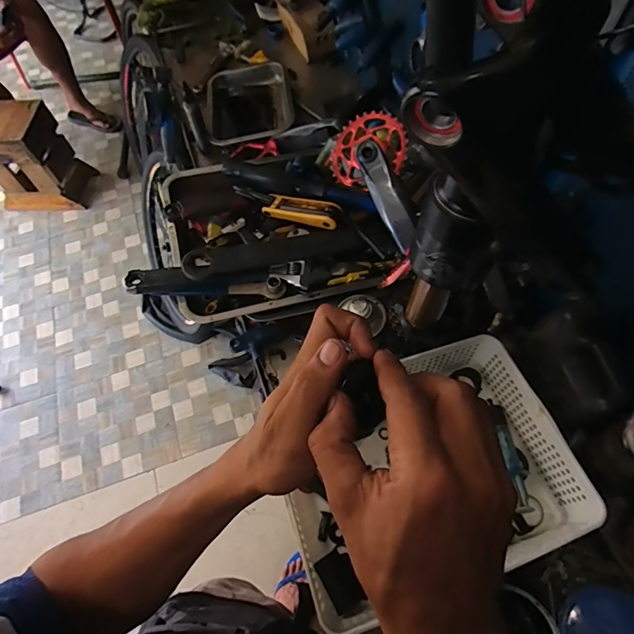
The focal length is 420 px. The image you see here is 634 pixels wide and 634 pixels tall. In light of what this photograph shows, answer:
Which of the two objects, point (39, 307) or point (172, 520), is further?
point (39, 307)

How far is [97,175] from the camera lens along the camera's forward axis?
2.13 m

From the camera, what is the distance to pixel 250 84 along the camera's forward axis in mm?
1000

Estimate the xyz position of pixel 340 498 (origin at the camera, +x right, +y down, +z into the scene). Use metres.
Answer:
(0.012, 0.094, 0.216)

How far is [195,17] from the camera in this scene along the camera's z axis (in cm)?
118.7

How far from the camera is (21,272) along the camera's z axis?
5.942ft

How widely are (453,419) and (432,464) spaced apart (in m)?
0.04

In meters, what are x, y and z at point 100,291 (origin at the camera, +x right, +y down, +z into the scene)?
(-0.930, -0.111, 1.785)

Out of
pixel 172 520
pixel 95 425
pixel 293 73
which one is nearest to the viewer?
pixel 172 520

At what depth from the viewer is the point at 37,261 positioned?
1.88 meters

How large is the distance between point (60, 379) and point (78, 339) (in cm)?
17.4

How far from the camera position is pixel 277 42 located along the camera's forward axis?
3.602ft

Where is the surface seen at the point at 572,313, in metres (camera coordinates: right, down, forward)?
(0.291, -0.004, 0.472)

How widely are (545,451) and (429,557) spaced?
408mm

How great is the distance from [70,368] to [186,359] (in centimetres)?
45.1

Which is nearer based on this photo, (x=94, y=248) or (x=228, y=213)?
(x=228, y=213)

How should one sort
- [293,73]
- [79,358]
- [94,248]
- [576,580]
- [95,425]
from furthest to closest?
[94,248] > [79,358] > [95,425] > [293,73] > [576,580]

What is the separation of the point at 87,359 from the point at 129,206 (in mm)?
823

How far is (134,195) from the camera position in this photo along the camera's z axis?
207.1 centimetres

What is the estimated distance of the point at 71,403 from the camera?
1.53 metres

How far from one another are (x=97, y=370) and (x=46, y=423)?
24.4cm

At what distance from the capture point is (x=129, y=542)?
313 mm

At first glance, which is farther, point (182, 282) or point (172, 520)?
point (182, 282)
